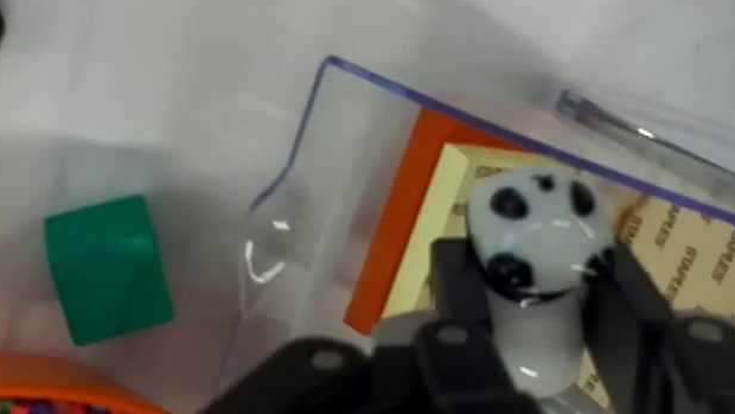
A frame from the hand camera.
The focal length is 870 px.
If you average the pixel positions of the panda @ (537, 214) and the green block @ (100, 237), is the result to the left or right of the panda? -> left
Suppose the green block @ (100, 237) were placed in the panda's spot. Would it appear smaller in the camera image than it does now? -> no
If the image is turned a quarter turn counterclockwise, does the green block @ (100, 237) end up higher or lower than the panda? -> lower
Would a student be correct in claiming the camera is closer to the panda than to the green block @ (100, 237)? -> yes
